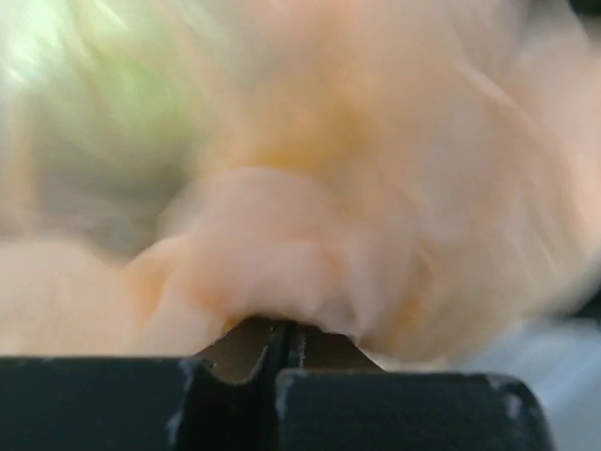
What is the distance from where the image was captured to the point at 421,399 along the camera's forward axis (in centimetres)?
3.1

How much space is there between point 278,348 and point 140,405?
0.181 feet

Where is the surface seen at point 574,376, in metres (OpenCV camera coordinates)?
(0.213, 0.117, 0.319)

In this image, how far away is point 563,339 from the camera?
1.015ft

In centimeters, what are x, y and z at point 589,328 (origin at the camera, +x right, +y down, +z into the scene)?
(22.1, 7.8, 31.5)

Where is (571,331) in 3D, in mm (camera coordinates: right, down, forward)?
(204, 80, 310)

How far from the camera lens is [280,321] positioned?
101 millimetres

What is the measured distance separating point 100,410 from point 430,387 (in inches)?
0.97

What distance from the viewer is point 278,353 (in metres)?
0.083

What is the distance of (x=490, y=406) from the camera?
0.031 meters

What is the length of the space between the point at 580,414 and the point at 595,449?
4.2 cm

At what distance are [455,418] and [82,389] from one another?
0.028m

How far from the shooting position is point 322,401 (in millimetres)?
31

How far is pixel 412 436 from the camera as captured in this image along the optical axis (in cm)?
2.9

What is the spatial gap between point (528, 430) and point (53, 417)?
0.035m

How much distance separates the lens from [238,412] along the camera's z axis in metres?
0.047

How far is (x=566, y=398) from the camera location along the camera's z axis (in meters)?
0.321
